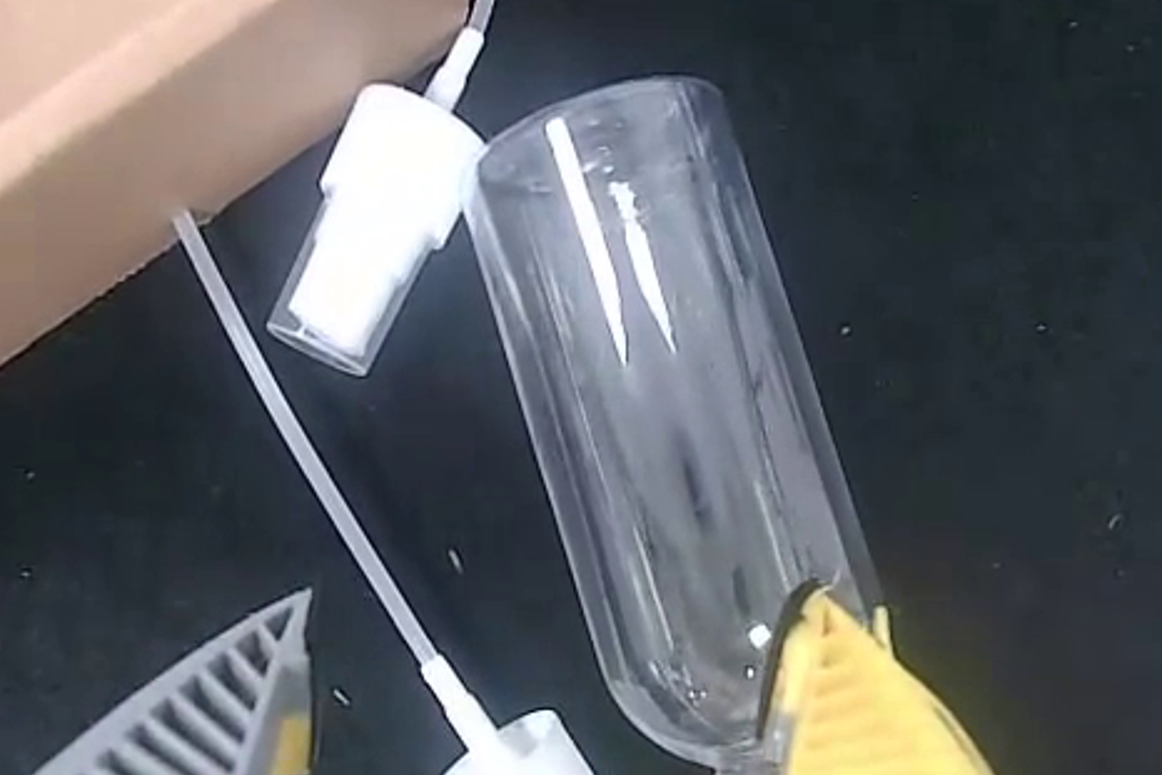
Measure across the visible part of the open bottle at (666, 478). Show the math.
Actual span ≈ 4.2 cm
Edge pixels: (555, 513), (829, 429)
Span in the image = √((829 − 555)² + (513 − 429)²) = 287 px
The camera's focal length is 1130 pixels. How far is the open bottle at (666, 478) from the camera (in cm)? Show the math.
Depth = focal length × actual span / span in the image = 1130 × 4.2 / 287 = 16.5 cm
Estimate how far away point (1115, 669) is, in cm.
19.6
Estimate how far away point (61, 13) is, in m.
0.211
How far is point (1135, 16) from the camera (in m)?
0.213
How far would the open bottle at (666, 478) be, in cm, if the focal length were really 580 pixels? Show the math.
Depth = focal length × actual span / span in the image = 580 × 4.2 / 287 = 8.5 cm
